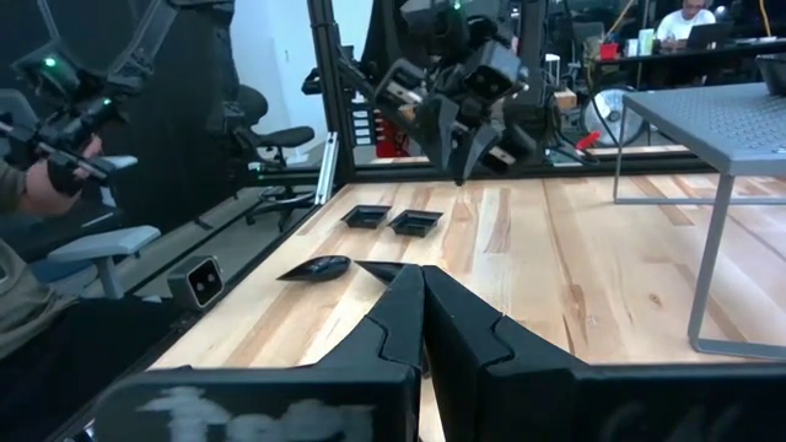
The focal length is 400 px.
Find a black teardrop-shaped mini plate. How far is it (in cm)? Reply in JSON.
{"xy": [321, 269], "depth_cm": 46.9}
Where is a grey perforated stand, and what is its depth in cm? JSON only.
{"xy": [725, 120], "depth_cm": 32.8}
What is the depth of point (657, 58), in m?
3.241
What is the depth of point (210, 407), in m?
0.033
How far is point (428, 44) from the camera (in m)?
0.417
